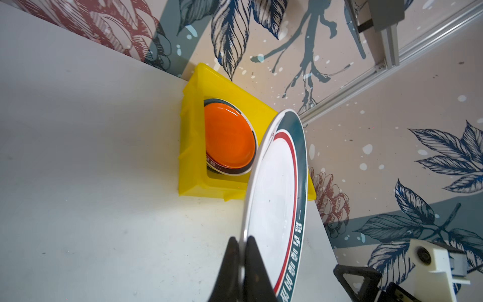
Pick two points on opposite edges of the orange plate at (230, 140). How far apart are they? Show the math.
True size ≈ 14.6 cm
Opposite edges: (229, 105), (231, 168)
Size in pixels = √((231 - 229)² + (168 - 105)²) = 63 px
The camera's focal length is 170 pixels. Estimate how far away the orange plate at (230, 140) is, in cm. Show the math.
Distance = focal length · true size / size in pixels = 170 · 14.6 / 63 = 39.4 cm
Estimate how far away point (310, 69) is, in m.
0.558
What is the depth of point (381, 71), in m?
0.596
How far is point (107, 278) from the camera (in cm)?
20.0
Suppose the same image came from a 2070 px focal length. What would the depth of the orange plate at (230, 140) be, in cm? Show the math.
Distance = focal length · true size / size in pixels = 2070 · 14.6 / 63 = 479.7 cm
